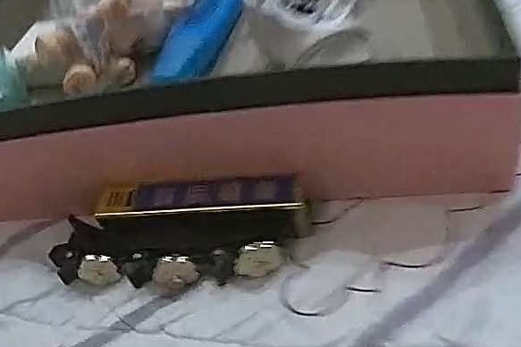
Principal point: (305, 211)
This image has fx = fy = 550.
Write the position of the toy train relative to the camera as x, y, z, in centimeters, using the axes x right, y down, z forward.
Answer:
(-3.8, 0.5, 19.1)
